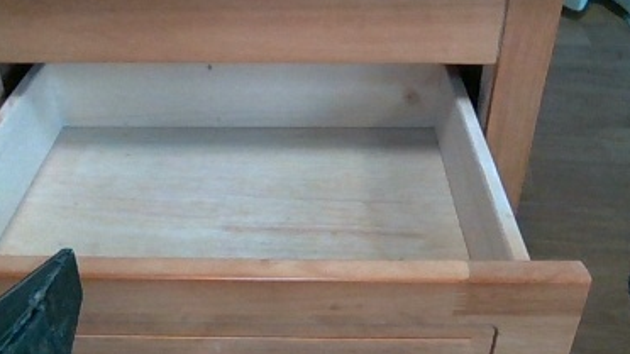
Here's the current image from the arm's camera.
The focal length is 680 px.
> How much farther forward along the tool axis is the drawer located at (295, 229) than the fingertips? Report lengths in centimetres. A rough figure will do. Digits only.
31
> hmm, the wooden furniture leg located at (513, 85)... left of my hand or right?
right
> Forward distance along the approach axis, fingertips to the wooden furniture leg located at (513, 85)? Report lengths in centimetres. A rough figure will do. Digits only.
35
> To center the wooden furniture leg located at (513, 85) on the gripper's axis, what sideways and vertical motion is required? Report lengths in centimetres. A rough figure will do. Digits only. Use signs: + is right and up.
(15, -15)
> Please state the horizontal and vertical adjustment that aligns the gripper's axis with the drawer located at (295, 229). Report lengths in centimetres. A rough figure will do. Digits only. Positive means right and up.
(-1, -25)
